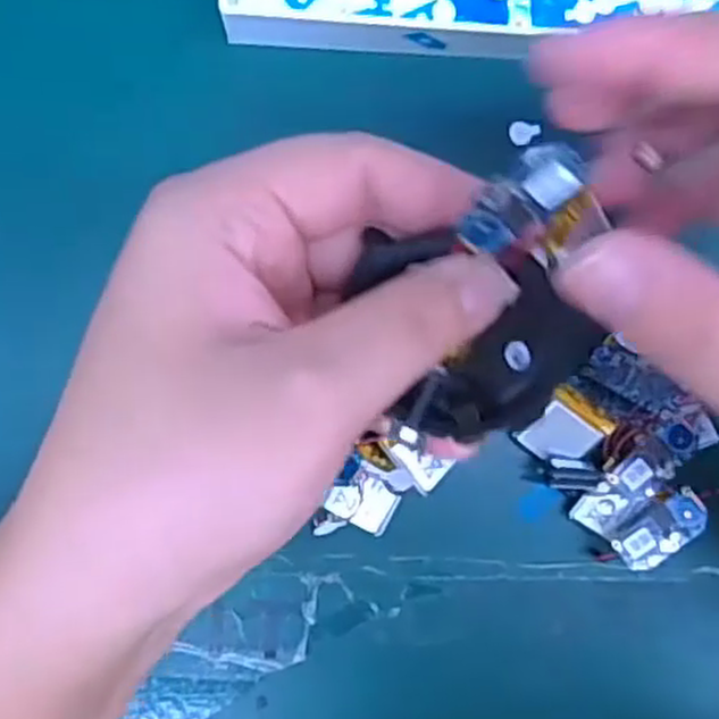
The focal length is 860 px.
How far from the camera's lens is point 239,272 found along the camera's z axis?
0.555 feet

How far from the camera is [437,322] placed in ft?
0.56

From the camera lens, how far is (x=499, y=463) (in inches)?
10.18

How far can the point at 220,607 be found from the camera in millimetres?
257

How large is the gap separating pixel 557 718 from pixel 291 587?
0.295 ft

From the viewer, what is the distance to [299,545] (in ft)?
0.85

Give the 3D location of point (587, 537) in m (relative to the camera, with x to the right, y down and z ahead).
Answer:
(0.069, 0.054, 0.264)

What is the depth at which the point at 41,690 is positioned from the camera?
16.6 cm

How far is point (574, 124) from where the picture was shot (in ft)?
0.61

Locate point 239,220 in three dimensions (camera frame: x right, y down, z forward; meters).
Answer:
(-0.024, -0.028, 0.170)

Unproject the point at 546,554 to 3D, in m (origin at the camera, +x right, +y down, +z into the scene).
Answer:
(0.057, 0.059, 0.263)

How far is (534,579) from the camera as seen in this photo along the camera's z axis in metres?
0.26

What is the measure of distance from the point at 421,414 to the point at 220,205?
0.226 feet

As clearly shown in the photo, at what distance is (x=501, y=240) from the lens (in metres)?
0.17
